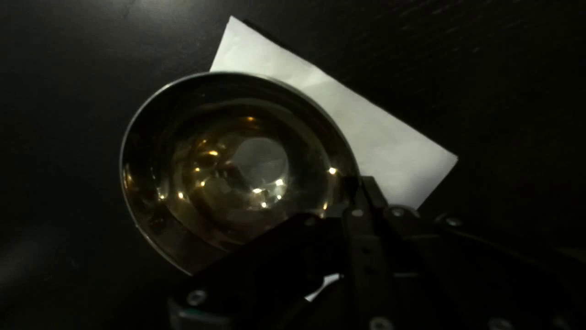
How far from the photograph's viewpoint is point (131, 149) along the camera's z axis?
0.576 ft

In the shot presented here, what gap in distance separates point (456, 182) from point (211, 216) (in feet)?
0.517

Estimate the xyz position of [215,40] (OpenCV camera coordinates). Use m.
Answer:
(-0.051, -0.081, 0.216)

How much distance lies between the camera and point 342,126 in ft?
0.713

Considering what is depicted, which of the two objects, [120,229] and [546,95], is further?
[120,229]

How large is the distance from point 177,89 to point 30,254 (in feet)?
1.030

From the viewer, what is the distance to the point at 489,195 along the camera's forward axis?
216 mm

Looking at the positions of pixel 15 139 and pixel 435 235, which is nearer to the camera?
pixel 435 235

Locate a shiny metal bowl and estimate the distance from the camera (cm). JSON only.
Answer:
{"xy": [256, 220], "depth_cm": 21.2}

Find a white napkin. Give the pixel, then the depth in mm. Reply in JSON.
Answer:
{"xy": [384, 141], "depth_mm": 215}

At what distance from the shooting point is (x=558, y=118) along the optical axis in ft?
0.624

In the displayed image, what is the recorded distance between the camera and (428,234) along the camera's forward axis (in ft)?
0.357

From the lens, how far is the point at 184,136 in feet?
0.628

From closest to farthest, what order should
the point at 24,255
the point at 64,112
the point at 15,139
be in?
the point at 64,112 → the point at 15,139 → the point at 24,255

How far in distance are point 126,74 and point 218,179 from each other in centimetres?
10.8

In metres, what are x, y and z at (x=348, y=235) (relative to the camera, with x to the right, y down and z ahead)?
(0.017, 0.023, 0.110)

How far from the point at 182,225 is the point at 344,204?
10.4 centimetres

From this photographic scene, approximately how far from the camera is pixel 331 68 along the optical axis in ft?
0.677

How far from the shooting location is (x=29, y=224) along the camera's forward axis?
33.2cm
